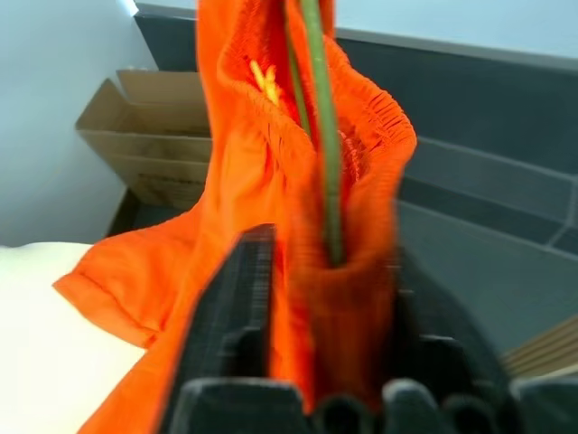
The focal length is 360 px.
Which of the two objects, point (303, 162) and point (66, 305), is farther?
point (66, 305)

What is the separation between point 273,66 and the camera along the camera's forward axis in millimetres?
114

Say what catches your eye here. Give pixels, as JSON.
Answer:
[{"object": "wire hanger", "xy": [327, 126]}]

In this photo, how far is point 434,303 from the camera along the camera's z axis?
0.066m

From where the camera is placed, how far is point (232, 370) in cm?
6.0

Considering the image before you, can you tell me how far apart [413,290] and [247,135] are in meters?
0.080

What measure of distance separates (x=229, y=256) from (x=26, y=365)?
30.1 centimetres

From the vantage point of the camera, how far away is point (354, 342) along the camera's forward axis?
69 millimetres

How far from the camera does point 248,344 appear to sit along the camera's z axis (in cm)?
6.3

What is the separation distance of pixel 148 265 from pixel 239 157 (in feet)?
0.802

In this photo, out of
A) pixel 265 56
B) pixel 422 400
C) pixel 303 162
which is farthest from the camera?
pixel 265 56

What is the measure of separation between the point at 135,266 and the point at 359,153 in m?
0.299

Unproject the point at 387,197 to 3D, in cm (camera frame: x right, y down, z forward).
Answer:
(2.1, -0.3, 7.3)

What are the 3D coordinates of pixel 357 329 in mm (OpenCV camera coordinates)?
(14, 22, 68)

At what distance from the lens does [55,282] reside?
1.048 feet

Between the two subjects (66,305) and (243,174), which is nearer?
(243,174)

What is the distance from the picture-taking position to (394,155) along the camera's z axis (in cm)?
7.9

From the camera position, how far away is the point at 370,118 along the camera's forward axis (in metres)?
0.087
